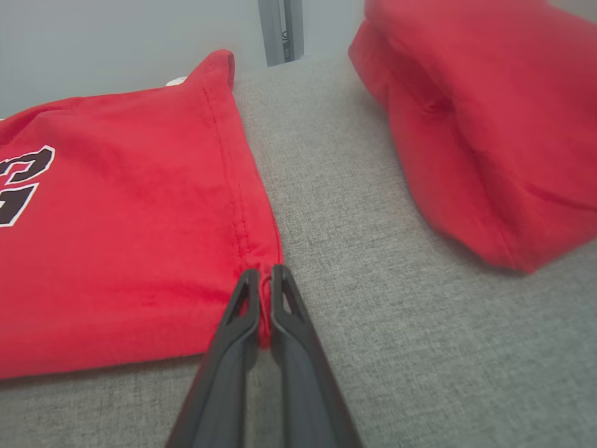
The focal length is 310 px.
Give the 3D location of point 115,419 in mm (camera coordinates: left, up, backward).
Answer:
(63, -68, -94)

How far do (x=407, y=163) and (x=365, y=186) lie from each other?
0.021m

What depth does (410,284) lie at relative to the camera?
124 mm

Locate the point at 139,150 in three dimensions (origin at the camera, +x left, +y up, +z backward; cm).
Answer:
(9.3, 4.3, -17.4)

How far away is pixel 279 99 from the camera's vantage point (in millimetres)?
225

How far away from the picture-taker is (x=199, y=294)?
0.115 metres

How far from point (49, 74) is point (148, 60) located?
0.160 meters

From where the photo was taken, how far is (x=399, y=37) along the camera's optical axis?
0.153 metres

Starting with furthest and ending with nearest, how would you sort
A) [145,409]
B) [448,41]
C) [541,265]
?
[448,41]
[541,265]
[145,409]

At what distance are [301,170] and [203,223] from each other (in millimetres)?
62

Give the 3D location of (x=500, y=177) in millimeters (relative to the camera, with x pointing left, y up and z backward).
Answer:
(-69, 16, -115)

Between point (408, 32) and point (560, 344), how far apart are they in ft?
0.452

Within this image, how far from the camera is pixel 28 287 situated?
0.392ft

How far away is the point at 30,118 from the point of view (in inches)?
8.80

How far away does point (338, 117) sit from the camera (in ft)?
0.663

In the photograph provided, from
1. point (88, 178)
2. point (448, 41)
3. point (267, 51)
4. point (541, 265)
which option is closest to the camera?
point (541, 265)

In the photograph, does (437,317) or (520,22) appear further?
(520,22)

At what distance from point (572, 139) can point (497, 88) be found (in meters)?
0.031

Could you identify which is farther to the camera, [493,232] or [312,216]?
[312,216]

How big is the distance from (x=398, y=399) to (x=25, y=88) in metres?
0.660

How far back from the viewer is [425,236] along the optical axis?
0.456 ft

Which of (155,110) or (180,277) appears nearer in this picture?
(180,277)

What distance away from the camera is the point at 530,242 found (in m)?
0.112
